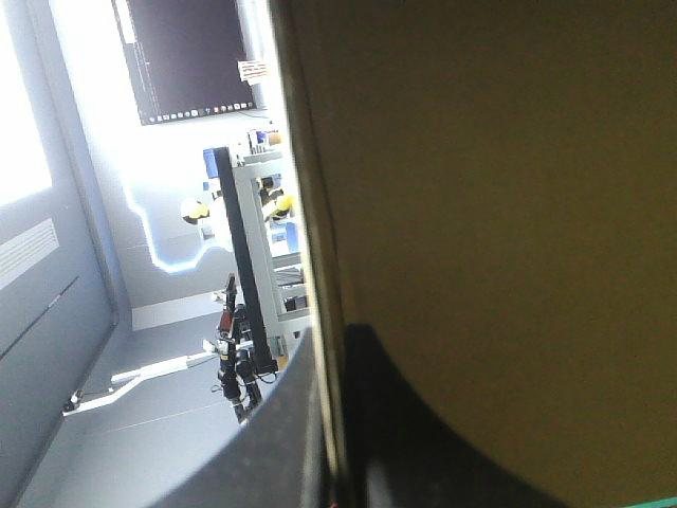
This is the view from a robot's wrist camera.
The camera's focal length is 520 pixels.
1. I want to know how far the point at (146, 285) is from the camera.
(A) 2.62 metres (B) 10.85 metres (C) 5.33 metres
C
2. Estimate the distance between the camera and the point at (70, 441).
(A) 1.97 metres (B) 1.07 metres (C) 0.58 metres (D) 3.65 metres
D
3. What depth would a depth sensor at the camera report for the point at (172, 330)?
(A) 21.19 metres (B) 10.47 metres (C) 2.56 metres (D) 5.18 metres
D
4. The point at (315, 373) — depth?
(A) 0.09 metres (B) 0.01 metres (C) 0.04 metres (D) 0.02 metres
A
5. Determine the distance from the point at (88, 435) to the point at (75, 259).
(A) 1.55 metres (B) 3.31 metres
A
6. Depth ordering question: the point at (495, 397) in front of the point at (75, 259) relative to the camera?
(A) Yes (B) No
A
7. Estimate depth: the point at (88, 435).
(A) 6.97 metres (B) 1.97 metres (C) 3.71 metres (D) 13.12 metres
C
